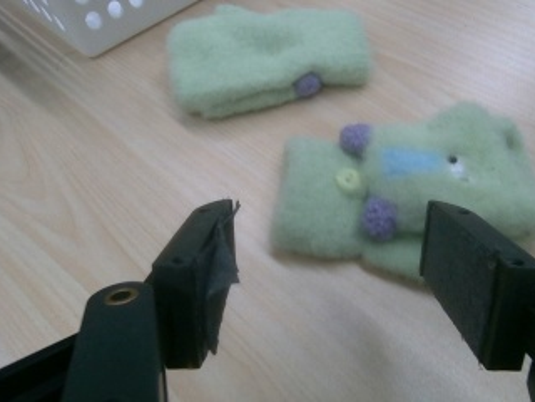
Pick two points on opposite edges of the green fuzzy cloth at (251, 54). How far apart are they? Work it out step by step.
Real span ≈ 11.6 cm
Edges: (169, 72), (363, 31)
Span in the image = sqrt((363 - 169)^2 + (72 - 31)^2) = 198 px
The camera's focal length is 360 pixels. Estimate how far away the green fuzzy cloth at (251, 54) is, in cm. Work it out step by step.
Distance = focal length * real span / span in the image = 360 * 11.6 / 198 = 21.1 cm
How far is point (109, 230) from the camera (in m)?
0.17
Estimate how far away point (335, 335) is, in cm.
13.8
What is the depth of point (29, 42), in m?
0.24
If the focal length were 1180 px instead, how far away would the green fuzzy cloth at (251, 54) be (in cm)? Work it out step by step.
Distance = focal length * real span / span in the image = 1180 * 11.6 / 198 = 69.1 cm
